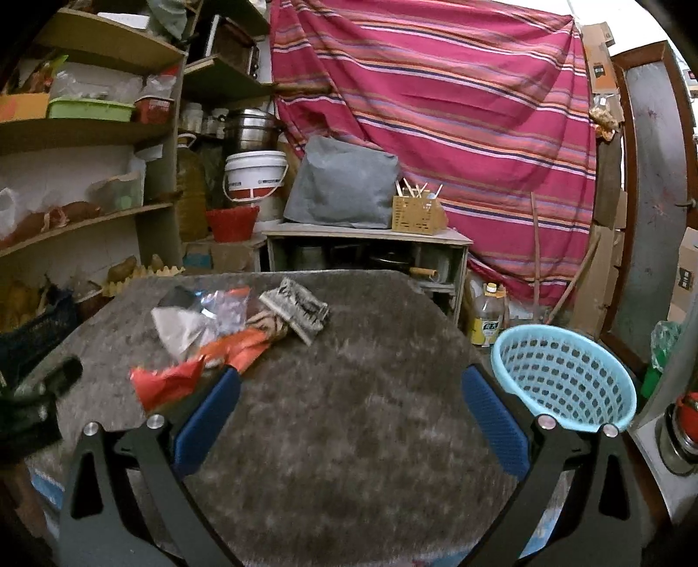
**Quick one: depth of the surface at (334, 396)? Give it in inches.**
That's 10.4 in.

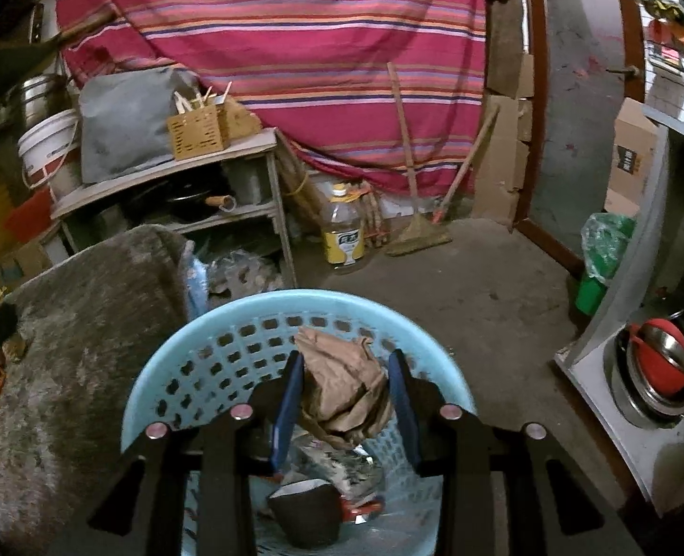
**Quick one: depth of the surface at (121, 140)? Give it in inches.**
That's 23.9 in.

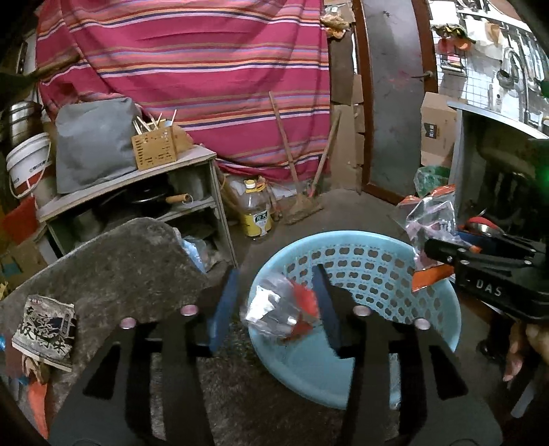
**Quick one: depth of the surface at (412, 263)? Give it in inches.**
That's 10.0 in.

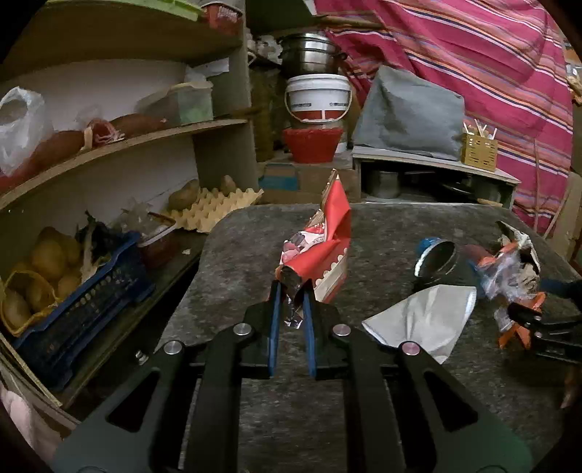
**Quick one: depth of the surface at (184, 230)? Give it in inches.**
That's 23.9 in.

